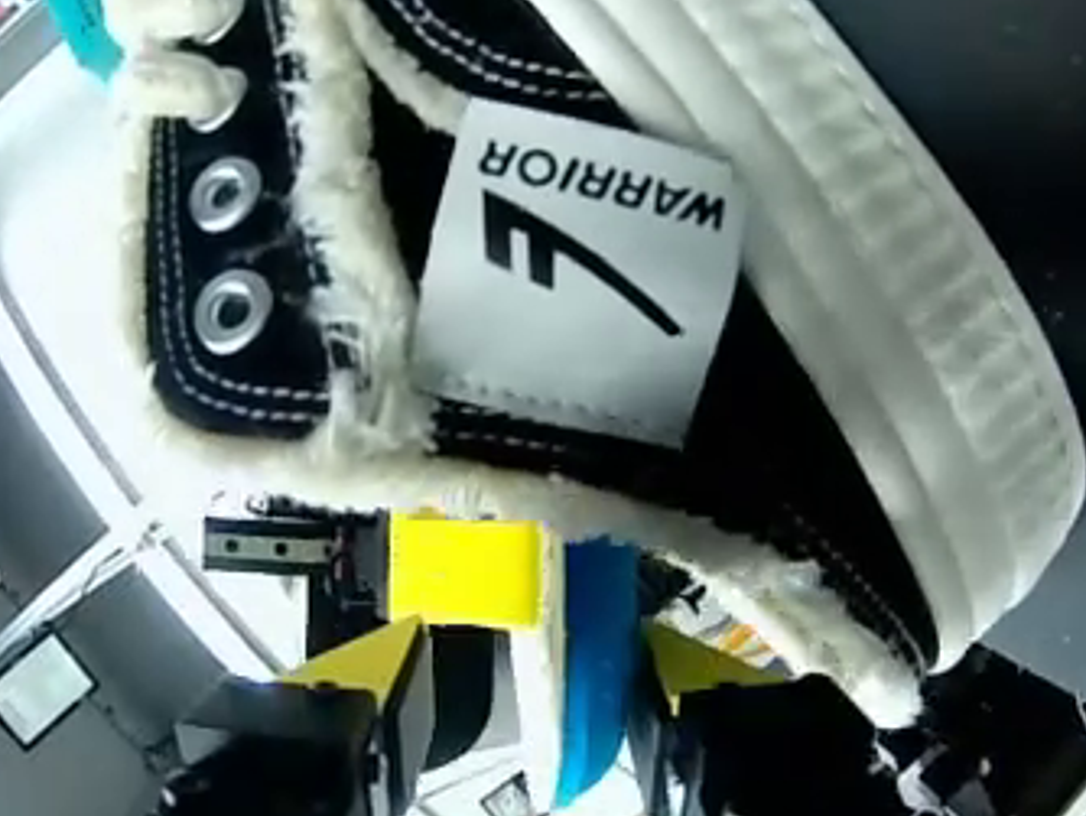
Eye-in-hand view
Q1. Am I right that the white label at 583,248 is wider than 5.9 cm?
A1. No

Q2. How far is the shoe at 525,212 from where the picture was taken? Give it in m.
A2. Around 0.081 m.

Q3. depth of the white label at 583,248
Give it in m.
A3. Around 0.081 m.

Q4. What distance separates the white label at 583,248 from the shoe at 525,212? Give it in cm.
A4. About 0.8 cm, straight-line.

